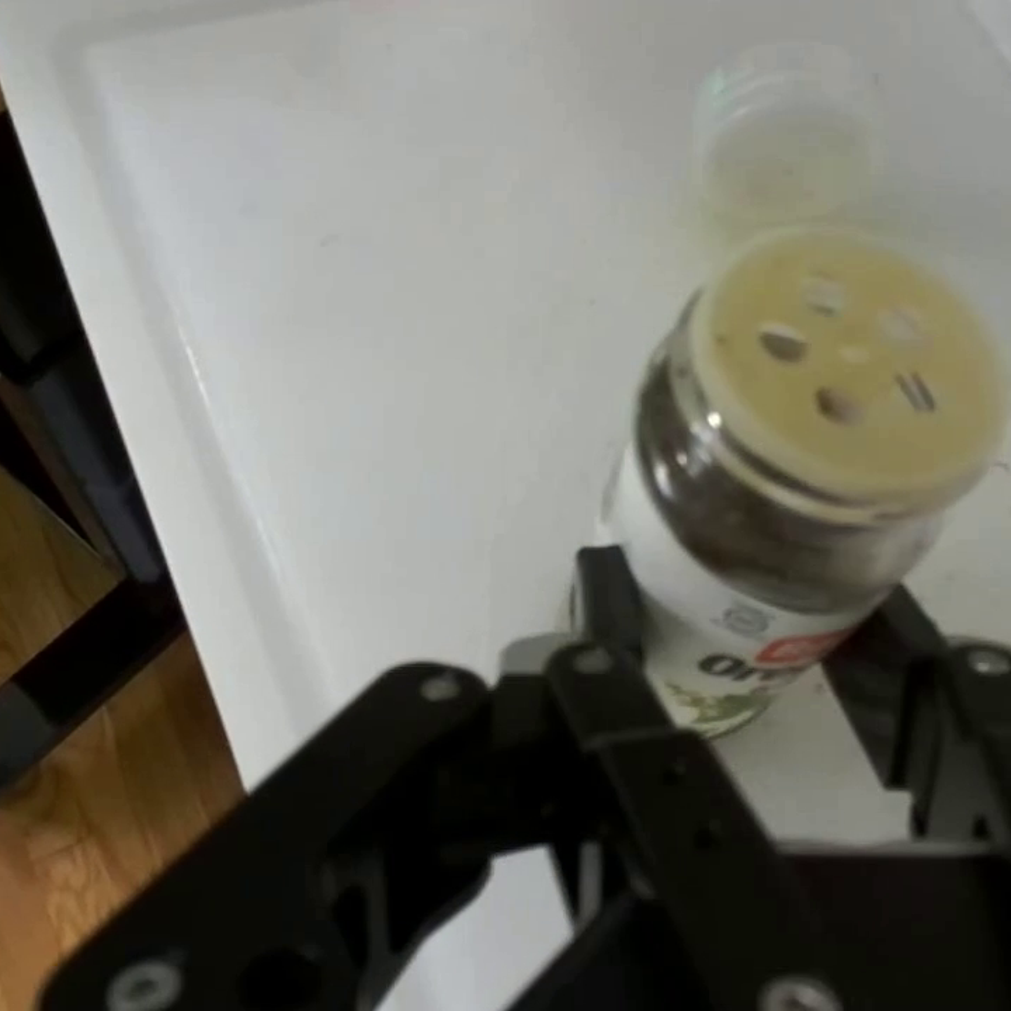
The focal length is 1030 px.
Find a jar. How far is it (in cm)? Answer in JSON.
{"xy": [826, 398], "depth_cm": 11.8}
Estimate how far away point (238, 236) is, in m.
0.238
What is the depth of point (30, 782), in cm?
108.6
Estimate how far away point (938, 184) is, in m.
0.285
